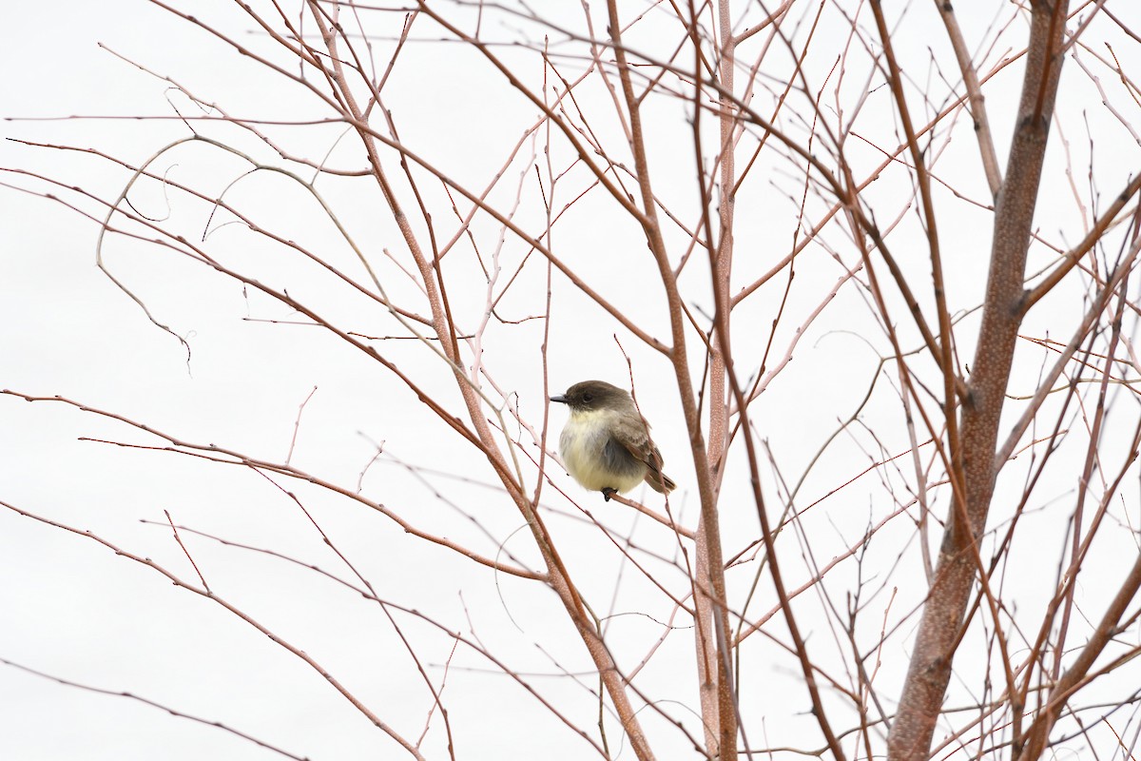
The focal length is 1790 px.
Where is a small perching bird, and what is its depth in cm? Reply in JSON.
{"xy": [609, 440], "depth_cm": 150.5}
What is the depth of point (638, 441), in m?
1.496
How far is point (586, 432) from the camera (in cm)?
151.7
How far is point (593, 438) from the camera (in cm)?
151.0
